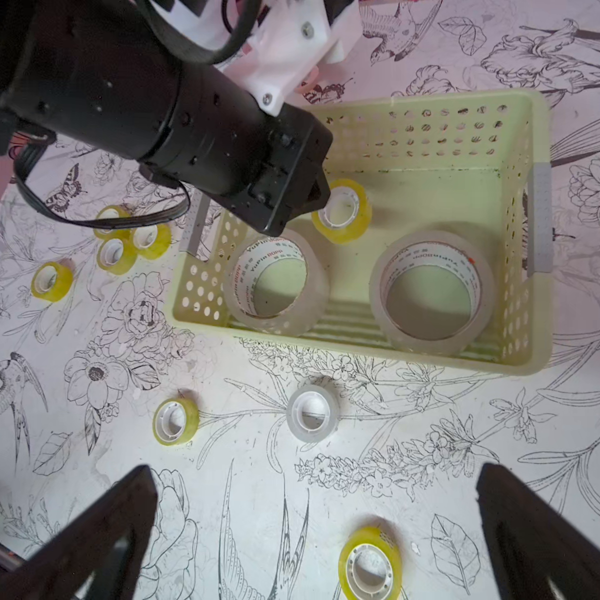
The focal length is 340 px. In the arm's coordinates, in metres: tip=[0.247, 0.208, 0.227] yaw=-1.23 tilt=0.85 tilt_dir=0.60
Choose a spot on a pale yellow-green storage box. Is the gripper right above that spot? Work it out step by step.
Pale yellow-green storage box: pixel (448, 159)
Where the gripper would land: (388, 448)
Error right in the image ≈ 0.077 m
Error up in the image ≈ 0.253 m
Image right, in the arm's axes = (cos(yaw), sin(yaw)) = (cos(-1.23), sin(-1.23)) = (0.334, -0.942)
Image up, in the arm's axes = (-sin(yaw), cos(yaw)) = (0.942, 0.334)
Move = error right * image right + error up * image up = 0.077 * (0.334, -0.942) + 0.253 * (0.942, 0.334) = (0.264, 0.012) m
Goal = tip + move = (0.247, 0.208) + (0.264, 0.012) = (0.511, 0.220) m
Distance to move = sqrt(0.264^2 + 0.012^2) = 0.264 m
Lined up (within 0.02 m)? 0.264 >= 0.02, so no
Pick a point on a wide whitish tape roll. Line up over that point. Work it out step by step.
Wide whitish tape roll: pixel (438, 248)
Where the gripper would land: (388, 448)
Error right in the image ≈ 0.055 m
Error up in the image ≈ 0.152 m
Image right, in the arm's axes = (cos(yaw), sin(yaw)) = (cos(-1.23), sin(-1.23)) = (0.334, -0.942)
Image up, in the arm's axes = (-sin(yaw), cos(yaw)) = (0.942, 0.334)
Move = error right * image right + error up * image up = 0.055 * (0.334, -0.942) + 0.152 * (0.942, 0.334) = (0.162, -0.001) m
Goal = tip + move = (0.247, 0.208) + (0.162, -0.001) = (0.409, 0.207) m
Distance to move = sqrt(0.162^2 + (-0.001)^2) = 0.162 m
Already lined up (within 0.02 m)? 0.162 >= 0.02, so no
